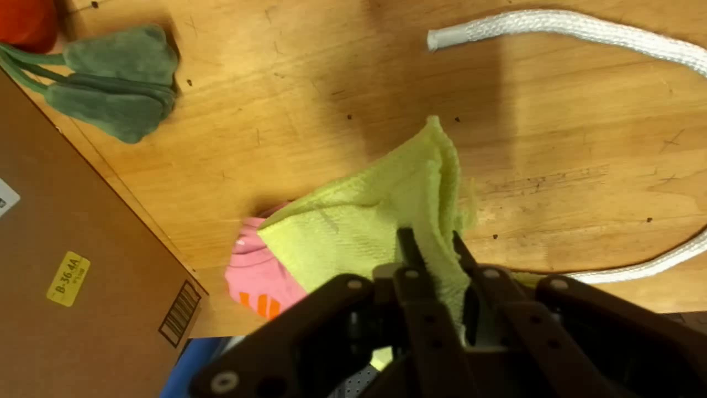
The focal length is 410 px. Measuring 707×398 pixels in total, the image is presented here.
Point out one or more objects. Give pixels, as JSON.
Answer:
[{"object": "cloth", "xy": [337, 237]}]

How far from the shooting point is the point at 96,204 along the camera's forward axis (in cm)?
42.5

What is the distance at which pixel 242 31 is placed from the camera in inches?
12.69

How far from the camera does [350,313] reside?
11.1cm

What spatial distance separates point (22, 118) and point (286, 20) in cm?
27.1

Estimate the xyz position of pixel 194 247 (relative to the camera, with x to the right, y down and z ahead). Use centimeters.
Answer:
(-19.7, 5.6, 49.7)

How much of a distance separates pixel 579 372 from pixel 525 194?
1.075ft

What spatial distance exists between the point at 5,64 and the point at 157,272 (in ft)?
0.85

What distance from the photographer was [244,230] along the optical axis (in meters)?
0.40

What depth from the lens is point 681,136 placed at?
1.059 feet

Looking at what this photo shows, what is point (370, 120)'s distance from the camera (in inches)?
14.01

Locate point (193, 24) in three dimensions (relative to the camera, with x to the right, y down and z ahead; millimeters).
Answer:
(-129, -142, 324)

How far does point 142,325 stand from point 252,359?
427mm

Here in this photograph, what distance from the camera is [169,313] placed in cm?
48.4

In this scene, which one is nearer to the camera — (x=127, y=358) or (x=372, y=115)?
(x=372, y=115)

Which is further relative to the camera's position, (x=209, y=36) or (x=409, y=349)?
(x=209, y=36)

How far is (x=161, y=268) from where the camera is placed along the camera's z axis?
1.587 feet

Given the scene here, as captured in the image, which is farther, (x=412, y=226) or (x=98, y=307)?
(x=98, y=307)
